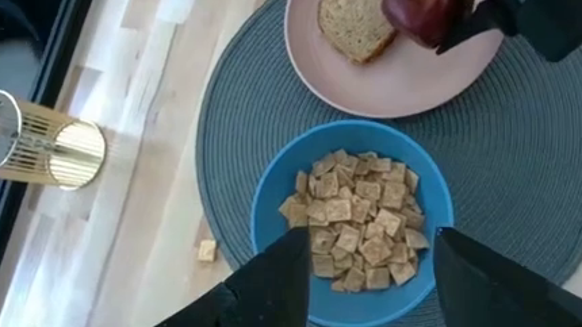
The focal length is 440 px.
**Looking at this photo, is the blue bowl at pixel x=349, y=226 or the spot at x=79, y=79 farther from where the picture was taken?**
spot at x=79, y=79

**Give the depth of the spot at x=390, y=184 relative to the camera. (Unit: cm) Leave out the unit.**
34.5

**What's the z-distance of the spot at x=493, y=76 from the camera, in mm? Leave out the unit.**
363

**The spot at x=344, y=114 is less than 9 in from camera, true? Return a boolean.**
false

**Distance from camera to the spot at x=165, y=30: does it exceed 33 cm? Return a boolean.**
true

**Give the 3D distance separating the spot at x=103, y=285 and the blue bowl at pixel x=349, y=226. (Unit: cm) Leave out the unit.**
27.8

